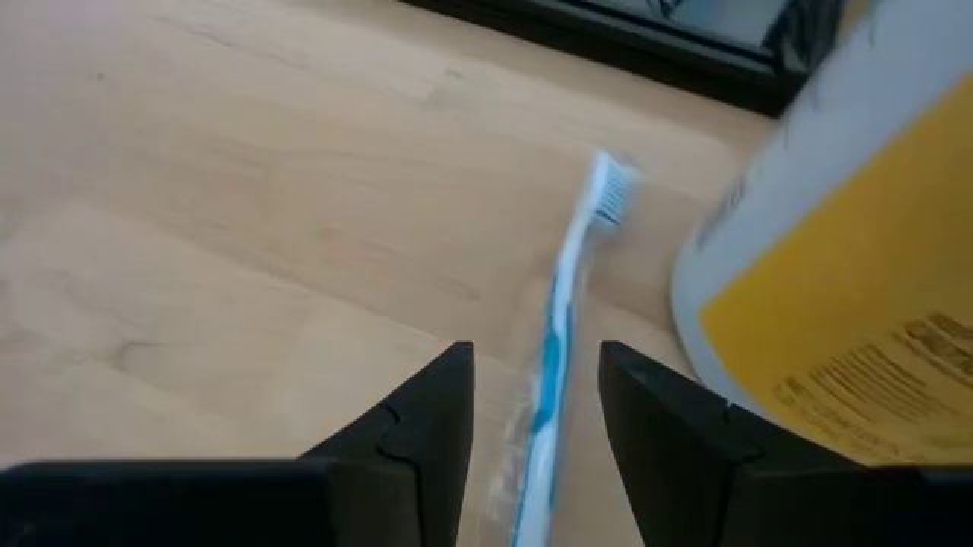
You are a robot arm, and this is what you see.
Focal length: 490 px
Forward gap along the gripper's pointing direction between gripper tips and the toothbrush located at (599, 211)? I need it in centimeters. 9.0
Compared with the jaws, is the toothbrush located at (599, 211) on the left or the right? right
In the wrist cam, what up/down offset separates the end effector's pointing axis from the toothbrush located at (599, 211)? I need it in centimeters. up: 1.2
